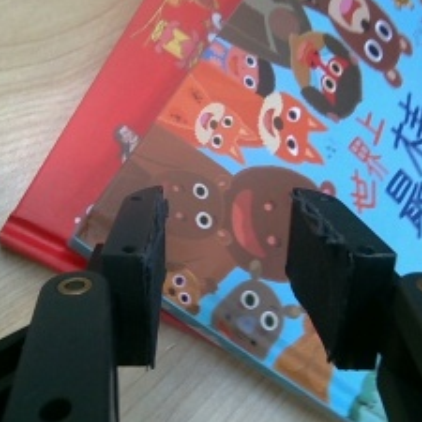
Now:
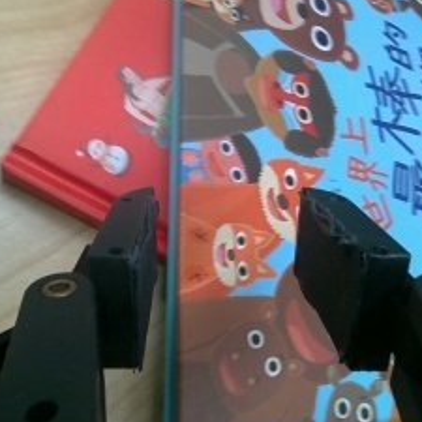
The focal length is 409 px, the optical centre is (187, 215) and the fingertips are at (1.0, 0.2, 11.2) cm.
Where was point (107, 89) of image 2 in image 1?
[104, 150]
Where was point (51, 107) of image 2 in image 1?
[48, 174]
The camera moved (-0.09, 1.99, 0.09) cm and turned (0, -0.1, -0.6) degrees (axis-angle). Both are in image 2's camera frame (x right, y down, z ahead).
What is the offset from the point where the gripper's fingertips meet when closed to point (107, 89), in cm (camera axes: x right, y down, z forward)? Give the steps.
In image 1: (104, 150)
Lens distortion: small
With the camera's turn undone = (104, 150) rotated by (0, 0.1, 0.6) degrees = (105, 149)
Parallax in y = 149 - 89 = 60 px
Pixels from centre = 149 - 215 = -66 px
Depth = (focal length · move down - pixels from centre · move ahead) / parallax = (409 · 1.99 - (-66) · 0.09) / 60 = (813.91 - (-5.94)) / 60 = 819.85 / 60 = 13.7 cm
Right of the camera = (x - centre x) · depth / focal length = (107 - 187) · 13.7 / 409 = -2.7 cm
Down from the camera = (y - centre y) · depth / focal length = (89 - 215) · 13.7 / 409 = -4.2 cm
From the fingertips = (right, down, depth) - fingertips = (-2.7, -4.2, 13.7) - (1.0, 0.2, 11.2) = (-3.7, -4.4, 2.5) cm
Between the fingers? no
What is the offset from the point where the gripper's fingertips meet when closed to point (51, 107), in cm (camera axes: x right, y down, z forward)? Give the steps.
In image 1: (48, 174)
Lens distortion: small
With the camera's turn undone = (48, 174) rotated by (0, 0.1, 0.6) degrees = (49, 173)
Parallax in y = 173 - 107 = 66 px
Pixels from centre = 173 - 215 = -42 px
Depth = (focal length · move down - pixels from centre · move ahead) / parallax = (409 · 1.99 - (-42) · 0.09) / 66 = (813.91 - (-3.78)) / 66 = 817.69 / 66 = 12.4 cm
Right of the camera = (x - centre x) · depth / focal length = (51 - 187) · 12.4 / 409 = -4.1 cm
Down from the camera = (y - centre y) · depth / focal length = (107 - 215) · 12.4 / 409 = -3.3 cm
From the fingertips = (right, down, depth) - fingertips = (-4.1, -3.3, 12.4) - (1.0, 0.2, 11.2) = (-5.1, -3.5, 1.2) cm
Between the fingers? no
